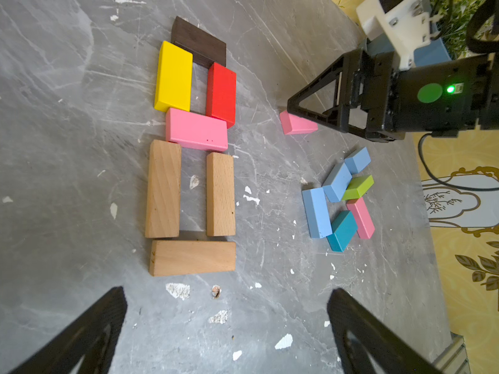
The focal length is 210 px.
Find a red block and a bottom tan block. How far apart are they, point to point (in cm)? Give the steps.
Red block: pixel (221, 93), depth ≈ 22.1 cm
Bottom tan block: pixel (193, 257), depth ≈ 17.3 cm
Offset across the image ≈ 14.7 cm
Depth offset = 22.1 − 17.3 = 4.8 cm
Straight-line distance = √(offset across the image² + depth offset²) = √(14.7² + 4.8²) = 15.5 cm
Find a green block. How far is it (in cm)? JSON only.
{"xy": [358, 187], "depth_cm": 31.1}
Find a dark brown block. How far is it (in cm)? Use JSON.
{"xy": [200, 42], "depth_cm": 21.8}
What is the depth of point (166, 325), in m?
0.17
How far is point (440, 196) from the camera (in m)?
0.56
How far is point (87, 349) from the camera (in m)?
0.08
